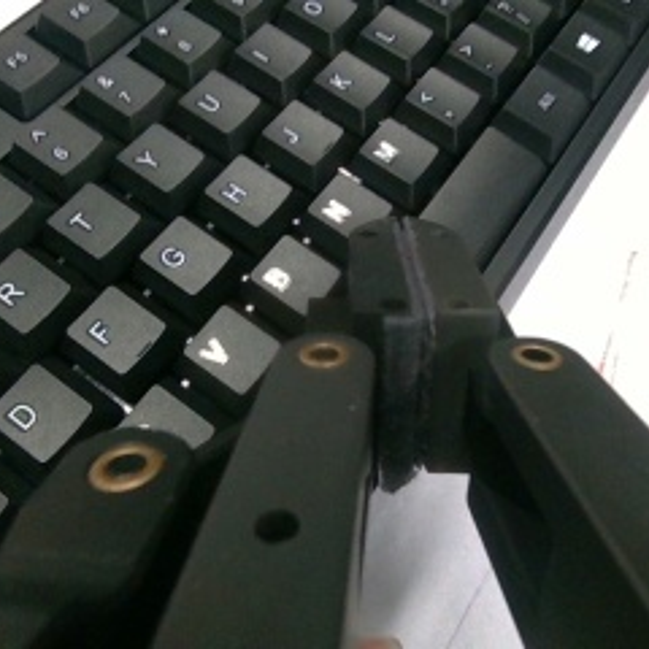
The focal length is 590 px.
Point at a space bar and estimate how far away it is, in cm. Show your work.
Pixel: (477, 204)
Endpoints: (456, 171), (514, 216)
Size in pixels = √((514 - 456)² + (216 - 171)²) = 73 px
Actual size ≈ 1.6 cm
Distance from the camera = focal length · actual size / size in pixels = 590 · 1.6 / 73 = 12.9 cm
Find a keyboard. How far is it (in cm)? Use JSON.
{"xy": [68, 236], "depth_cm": 11.2}
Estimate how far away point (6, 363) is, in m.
0.104
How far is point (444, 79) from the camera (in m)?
0.135
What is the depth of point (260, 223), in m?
0.117
